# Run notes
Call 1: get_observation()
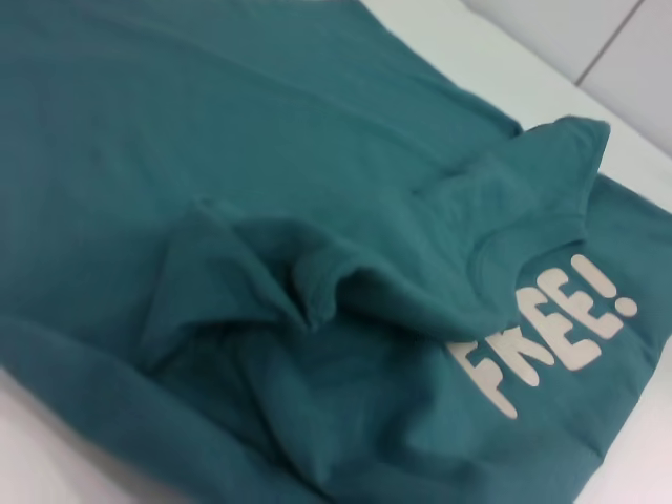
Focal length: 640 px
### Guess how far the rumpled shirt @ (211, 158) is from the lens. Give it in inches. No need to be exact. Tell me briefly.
14 in, roughly.

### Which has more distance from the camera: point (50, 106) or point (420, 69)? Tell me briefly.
It would be point (420, 69).

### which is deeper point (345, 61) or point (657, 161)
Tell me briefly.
Point (657, 161) is farther.

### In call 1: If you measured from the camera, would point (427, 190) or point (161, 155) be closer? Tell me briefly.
Pretty sure it's point (161, 155).

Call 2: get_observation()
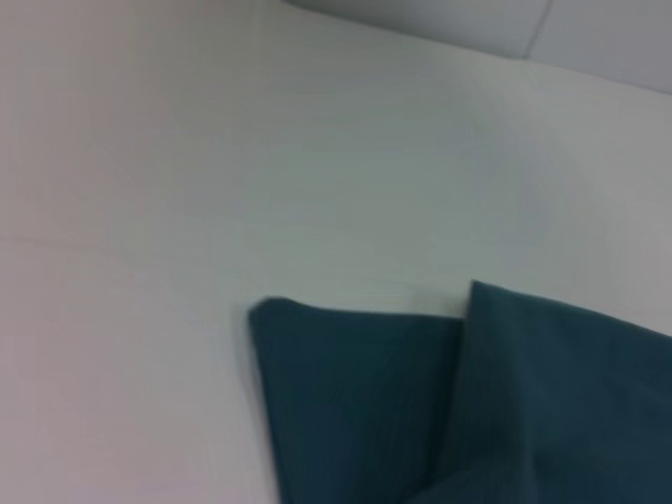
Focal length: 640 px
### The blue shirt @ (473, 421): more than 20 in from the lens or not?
no

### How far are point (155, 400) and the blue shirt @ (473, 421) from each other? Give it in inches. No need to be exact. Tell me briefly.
Approximately 6 in.

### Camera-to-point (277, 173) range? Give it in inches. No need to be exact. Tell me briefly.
18 in from the camera.

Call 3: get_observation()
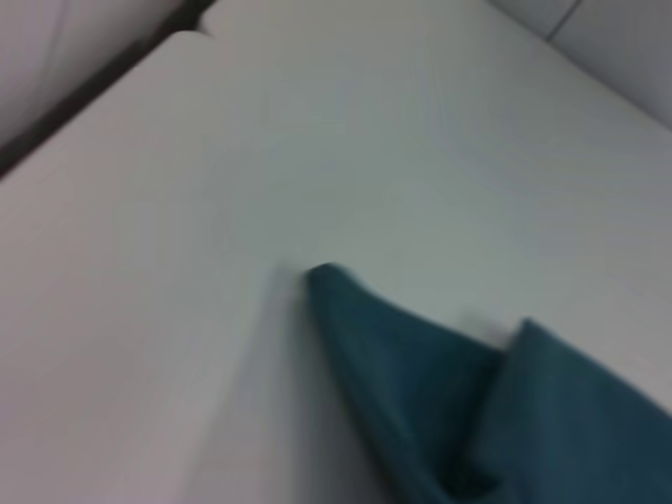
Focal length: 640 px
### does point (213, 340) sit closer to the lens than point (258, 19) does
yes

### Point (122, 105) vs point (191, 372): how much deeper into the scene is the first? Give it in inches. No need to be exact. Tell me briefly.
3 in behind.

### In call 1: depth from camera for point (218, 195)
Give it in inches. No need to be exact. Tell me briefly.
13 in from the camera.

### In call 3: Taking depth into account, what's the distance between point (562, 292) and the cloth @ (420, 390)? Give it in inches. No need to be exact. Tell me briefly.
Approximately 7 in.

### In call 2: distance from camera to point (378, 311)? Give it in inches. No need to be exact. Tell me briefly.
Depth: 14 in.

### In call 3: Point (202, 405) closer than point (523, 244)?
yes

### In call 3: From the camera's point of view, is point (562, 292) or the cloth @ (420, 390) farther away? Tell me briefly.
Point (562, 292) is further.

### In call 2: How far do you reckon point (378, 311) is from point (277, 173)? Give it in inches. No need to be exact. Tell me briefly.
6 in or so.

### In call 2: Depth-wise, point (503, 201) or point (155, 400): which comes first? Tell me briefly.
Point (155, 400) is nearer the lens.

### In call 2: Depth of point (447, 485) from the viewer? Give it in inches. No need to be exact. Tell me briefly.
I'd say 11 in.

